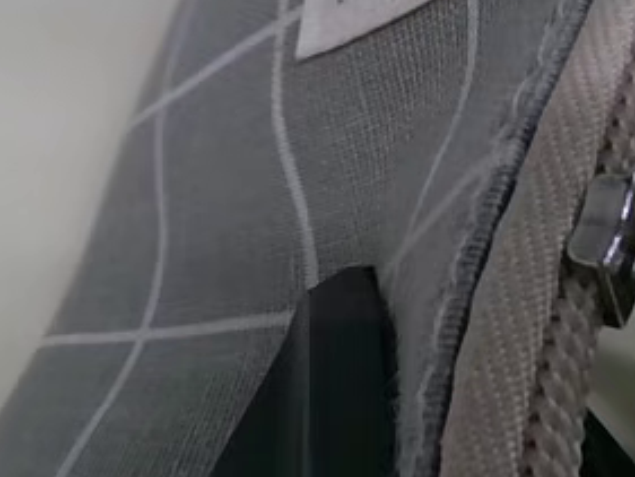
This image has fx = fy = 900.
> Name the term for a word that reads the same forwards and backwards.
Palindrome
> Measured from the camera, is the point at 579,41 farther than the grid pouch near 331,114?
no
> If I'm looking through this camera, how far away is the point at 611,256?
about 0.067 m
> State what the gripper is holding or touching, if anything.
A dark shape that may be a gripper finger appears to be against the grey grid-patterned fabric, but it's unclear whether it is gripping it.
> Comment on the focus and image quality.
Close-up, somewhat soft and blurry
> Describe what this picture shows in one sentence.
A close-up of grey fabric with a white grid pattern, with a beige zipper on the right, part of a pale label at the top and a dark pointed shape at the bottom.
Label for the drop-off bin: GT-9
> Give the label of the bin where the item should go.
GT-9
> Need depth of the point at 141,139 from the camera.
about 0.169 m
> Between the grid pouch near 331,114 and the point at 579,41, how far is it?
about 0.045 m
